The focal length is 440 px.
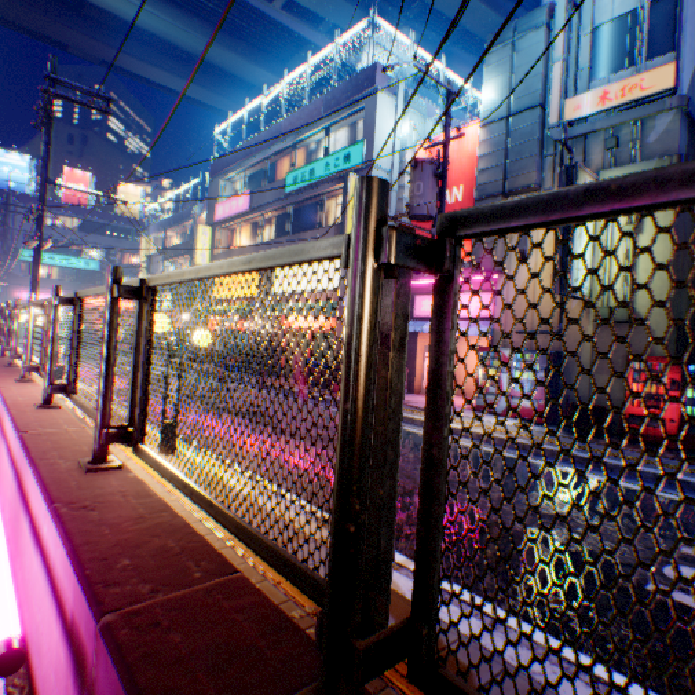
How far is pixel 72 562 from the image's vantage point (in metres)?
1.85

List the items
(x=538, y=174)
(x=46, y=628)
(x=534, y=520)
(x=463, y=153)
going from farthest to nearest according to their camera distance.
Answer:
(x=463, y=153) > (x=538, y=174) > (x=534, y=520) > (x=46, y=628)

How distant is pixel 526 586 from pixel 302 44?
138 ft

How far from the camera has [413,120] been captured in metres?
17.3

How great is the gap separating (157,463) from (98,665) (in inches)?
51.8

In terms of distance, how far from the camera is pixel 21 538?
3.18 m

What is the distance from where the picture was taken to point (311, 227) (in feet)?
68.6

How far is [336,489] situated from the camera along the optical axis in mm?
1034

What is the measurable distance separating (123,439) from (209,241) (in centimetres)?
2734

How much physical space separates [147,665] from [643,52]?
1550 cm

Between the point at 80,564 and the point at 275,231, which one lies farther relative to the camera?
the point at 275,231

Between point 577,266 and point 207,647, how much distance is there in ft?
39.5

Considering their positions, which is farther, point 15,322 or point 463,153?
point 463,153

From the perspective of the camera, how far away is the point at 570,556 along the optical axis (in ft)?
15.2

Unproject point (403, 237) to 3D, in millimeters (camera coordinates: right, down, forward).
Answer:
(135, -257, 1005)

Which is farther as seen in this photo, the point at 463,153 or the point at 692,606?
the point at 463,153

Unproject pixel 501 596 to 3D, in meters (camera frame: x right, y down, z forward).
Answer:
(1.37, 2.18, 3.84)

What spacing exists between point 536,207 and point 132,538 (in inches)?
81.2

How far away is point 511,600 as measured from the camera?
149 inches

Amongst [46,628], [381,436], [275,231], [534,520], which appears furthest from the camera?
[275,231]

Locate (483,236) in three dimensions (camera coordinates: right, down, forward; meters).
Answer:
(0.32, -0.26, 1.00)

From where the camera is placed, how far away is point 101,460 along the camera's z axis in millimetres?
2982

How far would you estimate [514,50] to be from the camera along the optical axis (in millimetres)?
13808
